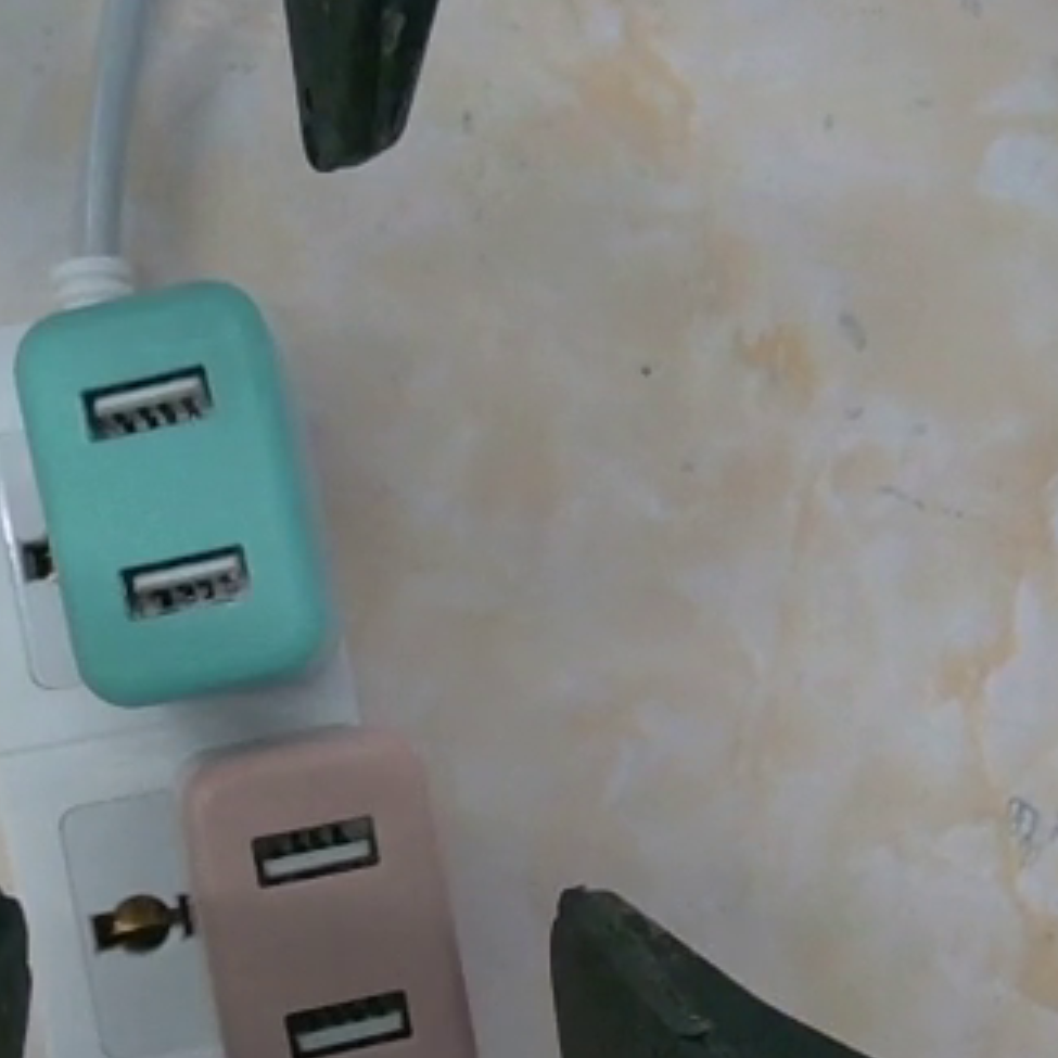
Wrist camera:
**Question:** If we moved the teal plug instead of the camera, which way sideways would it need to go to be horizontally centred in the photo?
**Answer:** right

**Question:** Quick one: the teal plug wider than 10 millimetres?
**Answer:** yes

